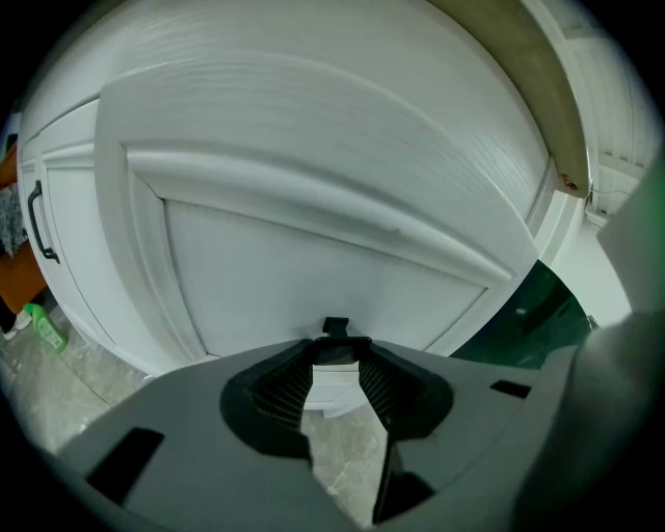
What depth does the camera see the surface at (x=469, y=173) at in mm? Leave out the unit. 50
